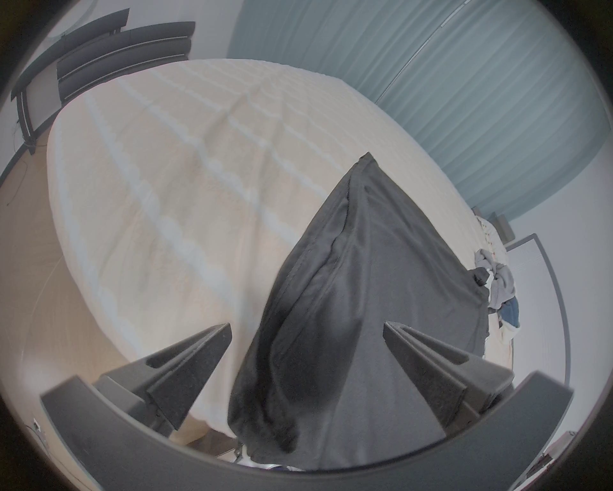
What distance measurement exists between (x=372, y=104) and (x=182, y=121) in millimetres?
1079

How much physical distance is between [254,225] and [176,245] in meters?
0.07

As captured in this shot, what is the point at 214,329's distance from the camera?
0.261 ft

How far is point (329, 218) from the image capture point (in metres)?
0.18

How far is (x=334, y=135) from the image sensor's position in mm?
286

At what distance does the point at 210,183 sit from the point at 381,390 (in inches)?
10.00

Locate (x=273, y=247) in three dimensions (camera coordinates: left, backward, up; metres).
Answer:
(0.026, -0.140, -0.001)

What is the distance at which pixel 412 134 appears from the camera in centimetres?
104.1

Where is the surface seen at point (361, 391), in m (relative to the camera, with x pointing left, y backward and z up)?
(-0.050, -0.112, -0.126)

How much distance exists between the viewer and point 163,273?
9.5 cm

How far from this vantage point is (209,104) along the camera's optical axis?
0.18 m

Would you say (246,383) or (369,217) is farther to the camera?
(369,217)

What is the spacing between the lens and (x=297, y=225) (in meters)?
0.16

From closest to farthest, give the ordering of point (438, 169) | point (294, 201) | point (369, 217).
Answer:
point (294, 201)
point (369, 217)
point (438, 169)

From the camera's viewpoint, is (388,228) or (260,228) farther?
(388,228)

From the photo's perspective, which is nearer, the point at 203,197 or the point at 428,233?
the point at 203,197

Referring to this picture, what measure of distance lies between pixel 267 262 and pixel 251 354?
0.228 ft

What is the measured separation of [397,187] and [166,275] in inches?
14.32

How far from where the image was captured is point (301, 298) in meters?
0.12

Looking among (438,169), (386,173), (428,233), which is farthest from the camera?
(438,169)

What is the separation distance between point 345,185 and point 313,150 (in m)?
0.07

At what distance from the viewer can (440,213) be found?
1.282 feet

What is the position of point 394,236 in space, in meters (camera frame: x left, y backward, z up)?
(-0.128, -0.217, 0.014)
